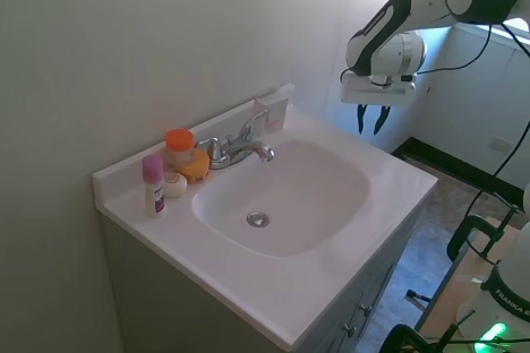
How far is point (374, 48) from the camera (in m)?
0.94
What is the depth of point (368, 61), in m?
0.98
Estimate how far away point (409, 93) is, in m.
1.18
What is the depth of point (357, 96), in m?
1.19
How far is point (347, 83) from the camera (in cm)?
116.7
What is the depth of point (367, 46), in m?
0.95
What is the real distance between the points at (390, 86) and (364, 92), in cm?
6.8
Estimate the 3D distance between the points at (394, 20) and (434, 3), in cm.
8.1
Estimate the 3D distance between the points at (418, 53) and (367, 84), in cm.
18.7
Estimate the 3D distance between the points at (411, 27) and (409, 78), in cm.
29.0
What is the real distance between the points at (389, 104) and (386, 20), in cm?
34.6
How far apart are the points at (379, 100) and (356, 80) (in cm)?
8.8
